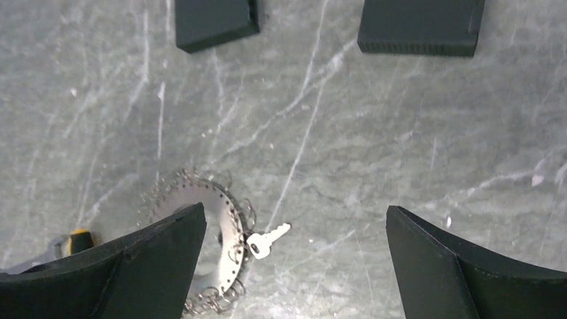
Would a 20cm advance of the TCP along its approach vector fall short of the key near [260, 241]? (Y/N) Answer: N.
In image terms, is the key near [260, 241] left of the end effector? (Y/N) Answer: Y.
